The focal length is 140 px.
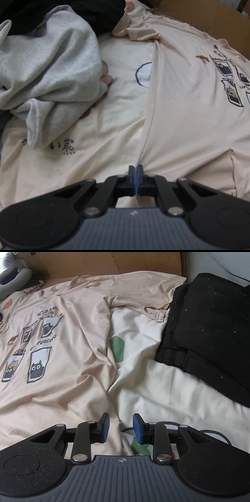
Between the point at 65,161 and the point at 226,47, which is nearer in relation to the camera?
the point at 65,161

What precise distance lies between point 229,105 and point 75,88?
0.30 meters

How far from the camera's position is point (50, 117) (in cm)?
17.3

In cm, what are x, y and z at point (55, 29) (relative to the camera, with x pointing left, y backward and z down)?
(12.7, -18.9, -17.2)

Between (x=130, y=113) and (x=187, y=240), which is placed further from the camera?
(x=130, y=113)

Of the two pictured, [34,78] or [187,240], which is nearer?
[187,240]

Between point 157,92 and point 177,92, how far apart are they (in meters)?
0.04

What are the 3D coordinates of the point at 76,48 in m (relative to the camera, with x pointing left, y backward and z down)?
(0.077, -0.191, -0.120)

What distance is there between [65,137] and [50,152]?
3.4 cm

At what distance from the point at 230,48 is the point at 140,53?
444 mm

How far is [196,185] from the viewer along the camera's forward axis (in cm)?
7.2

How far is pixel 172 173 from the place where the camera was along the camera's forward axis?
164mm

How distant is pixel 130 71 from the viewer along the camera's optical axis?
0.877 ft

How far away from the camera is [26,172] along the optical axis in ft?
0.54

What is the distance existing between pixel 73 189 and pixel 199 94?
26.5cm

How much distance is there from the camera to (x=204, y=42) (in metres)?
0.38

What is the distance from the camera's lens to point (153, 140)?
0.19 metres

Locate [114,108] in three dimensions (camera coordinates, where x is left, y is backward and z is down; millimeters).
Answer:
(17, -223, -26)

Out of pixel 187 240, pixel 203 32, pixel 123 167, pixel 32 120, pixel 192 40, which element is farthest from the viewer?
pixel 203 32

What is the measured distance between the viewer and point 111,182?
0.09 metres

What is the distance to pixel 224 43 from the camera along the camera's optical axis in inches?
16.52

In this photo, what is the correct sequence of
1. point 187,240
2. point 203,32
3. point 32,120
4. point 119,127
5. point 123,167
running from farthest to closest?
1. point 203,32
2. point 119,127
3. point 123,167
4. point 32,120
5. point 187,240

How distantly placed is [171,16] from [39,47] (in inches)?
28.50
